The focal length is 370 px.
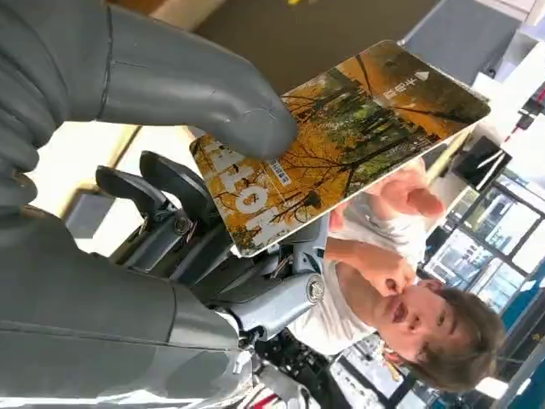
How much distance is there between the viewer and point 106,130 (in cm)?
43.6

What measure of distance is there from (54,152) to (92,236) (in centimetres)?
13.4

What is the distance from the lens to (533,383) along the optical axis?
10.626 feet

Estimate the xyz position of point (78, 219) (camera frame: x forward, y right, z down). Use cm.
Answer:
(46.3, -23.8, 1.8)

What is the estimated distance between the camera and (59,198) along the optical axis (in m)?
0.442

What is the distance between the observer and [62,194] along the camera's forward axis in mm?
442

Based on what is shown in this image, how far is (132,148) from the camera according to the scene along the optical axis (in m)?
0.463

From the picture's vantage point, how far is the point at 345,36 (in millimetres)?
298

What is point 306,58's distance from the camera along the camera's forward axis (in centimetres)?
30.3

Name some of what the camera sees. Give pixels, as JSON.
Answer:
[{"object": "card", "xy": [339, 137]}]

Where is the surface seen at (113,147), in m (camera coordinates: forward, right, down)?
(0.458, -0.193, -0.069)

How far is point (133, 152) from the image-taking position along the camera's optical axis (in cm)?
46.9
